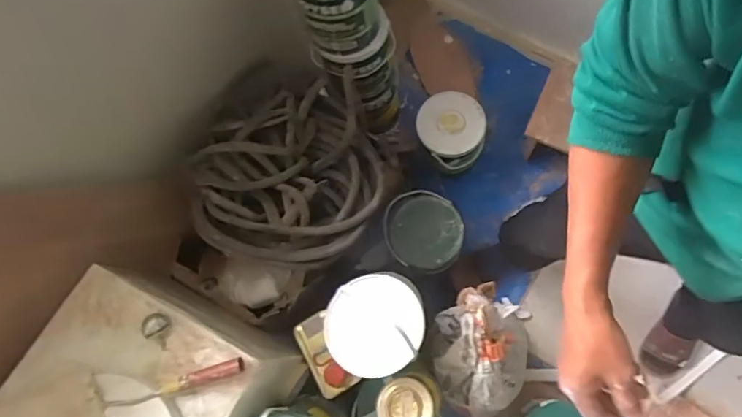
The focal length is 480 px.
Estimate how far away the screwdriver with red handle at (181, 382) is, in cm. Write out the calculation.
Edges: (103, 403), (245, 367)
Real span: about 23.6 cm
Span in pixels = sqrt((245 - 103)^2 + (403 - 367)^2) = 146 px
Depth = focal length * real span / span in pixels = 480 * 23.6 / 146 = 77.6 cm
